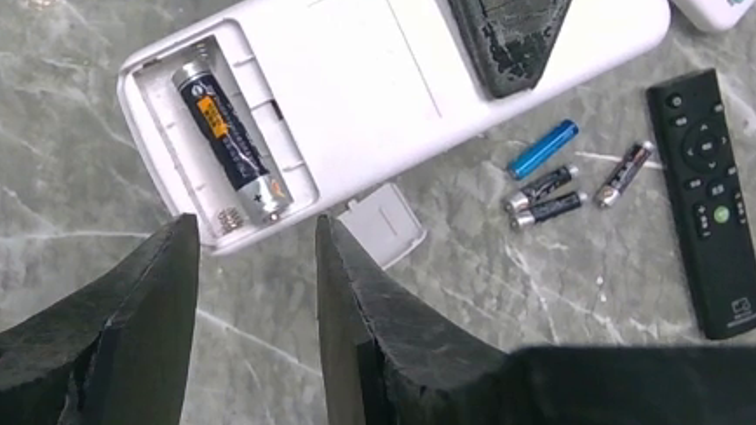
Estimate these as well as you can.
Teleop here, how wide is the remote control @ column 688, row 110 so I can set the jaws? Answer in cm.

3.9 centimetres

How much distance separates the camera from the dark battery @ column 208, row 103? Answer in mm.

163 millimetres

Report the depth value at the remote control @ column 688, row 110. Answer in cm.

37.3 centimetres

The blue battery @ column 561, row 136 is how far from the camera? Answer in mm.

367 millimetres

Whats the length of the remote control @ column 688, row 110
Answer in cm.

14.9 centimetres

